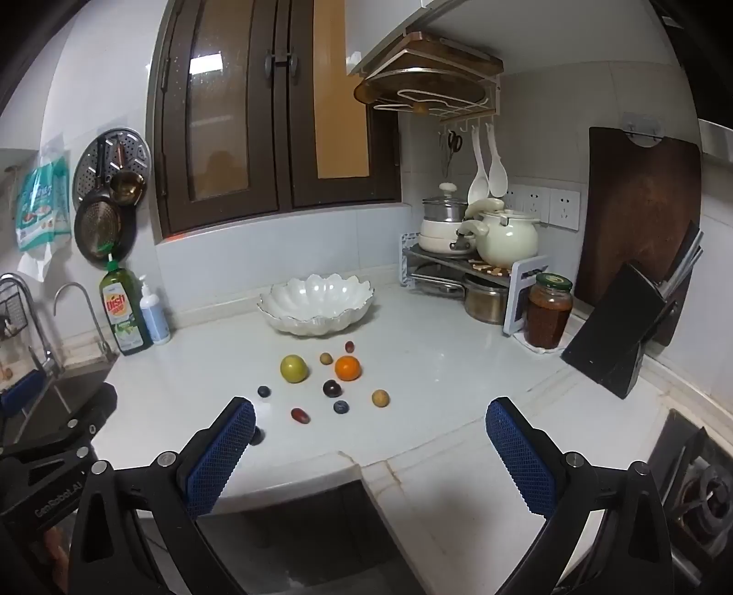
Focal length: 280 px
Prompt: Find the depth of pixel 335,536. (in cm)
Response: The camera is 33.6 cm from pixel 335,536.

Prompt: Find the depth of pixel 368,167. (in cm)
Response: The camera is 83.1 cm from pixel 368,167.

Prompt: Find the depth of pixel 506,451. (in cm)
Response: The camera is 8.5 cm from pixel 506,451.

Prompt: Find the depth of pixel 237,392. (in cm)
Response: The camera is 45.1 cm from pixel 237,392.

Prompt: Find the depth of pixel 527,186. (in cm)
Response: The camera is 59.4 cm from pixel 527,186.

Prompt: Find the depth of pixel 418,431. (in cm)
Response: The camera is 36.9 cm from pixel 418,431.

